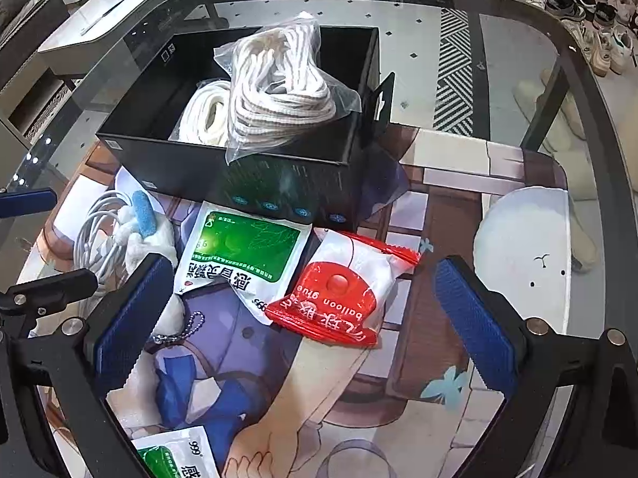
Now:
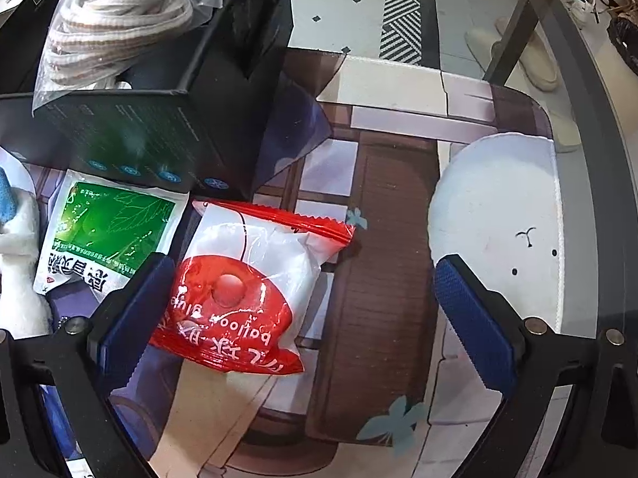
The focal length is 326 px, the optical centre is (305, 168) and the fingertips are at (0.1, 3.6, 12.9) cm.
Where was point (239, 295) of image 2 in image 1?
[344, 288]
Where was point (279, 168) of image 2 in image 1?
[375, 210]
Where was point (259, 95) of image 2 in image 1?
[364, 159]
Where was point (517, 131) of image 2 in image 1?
[540, 185]
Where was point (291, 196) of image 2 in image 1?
[383, 229]
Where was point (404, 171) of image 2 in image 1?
[458, 214]
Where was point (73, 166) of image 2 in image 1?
[209, 199]
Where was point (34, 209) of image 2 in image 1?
[171, 229]
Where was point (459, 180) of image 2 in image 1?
[496, 220]
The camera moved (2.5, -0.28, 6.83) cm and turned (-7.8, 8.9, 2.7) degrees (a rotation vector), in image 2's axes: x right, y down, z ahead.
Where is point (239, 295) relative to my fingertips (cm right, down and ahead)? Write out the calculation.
Match in image 1: (344, 288)
Lens distortion: too large to triangulate
Estimated depth ≈ 10.2 cm
Right of the camera ≈ -2.2 cm
Down from the camera ≈ 4.3 cm
Offset = (right, down, depth) - fingertips = (-2.2, 4.3, 10.2) - (0.1, 3.6, 12.9) = (-2.3, 0.7, -2.7) cm
Between the fingers? maybe
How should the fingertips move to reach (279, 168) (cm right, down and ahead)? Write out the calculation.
Match in image 1: (375, 210)
Lens distortion: small
Corrected for the turn = (375, 210) rotated by (7.8, -8.9, -2.7) degrees = (324, 163)
Parallax in x = 324 - 279 = 45 px
Pixels from centre = 324 - 305 = 19 px
Depth = (focal length * move right - pixels from centre * move ahead) / parallax = (326 * 2.5 - 19 * 6.83) / 45 = (815 - 129.77) / 45 = 685.23 / 45 = 15.2 cm
Right of the camera = (x - centre x) * depth / focal length = (279 - 305) * 15.2 / 326 = -1.2 cm
Down from the camera = (y - centre y) * depth / focal length = (168 - 168) * 15.2 / 326 = 0.0 cm
Offset = (right, down, depth) - fingertips = (-1.2, 0.0, 15.2) - (0.1, 3.6, 12.9) = (-1.3, -3.6, 2.3) cm
Between the fingers? no
